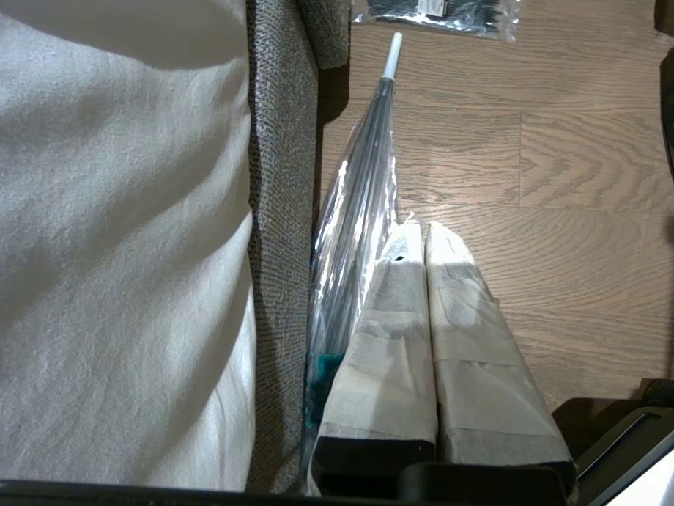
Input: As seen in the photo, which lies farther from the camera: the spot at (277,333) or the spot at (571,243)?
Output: The spot at (571,243), I'd say.
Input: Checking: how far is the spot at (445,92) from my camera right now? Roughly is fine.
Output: 64 cm.
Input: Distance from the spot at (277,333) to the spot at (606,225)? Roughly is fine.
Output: ~47 cm
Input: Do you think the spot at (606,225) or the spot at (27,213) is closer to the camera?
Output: The spot at (27,213) is closest.
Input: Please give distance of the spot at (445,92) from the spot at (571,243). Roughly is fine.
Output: Around 26 cm.
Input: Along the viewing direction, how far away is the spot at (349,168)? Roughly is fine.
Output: 63 cm.
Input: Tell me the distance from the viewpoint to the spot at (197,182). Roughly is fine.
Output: About 23 cm from the camera.
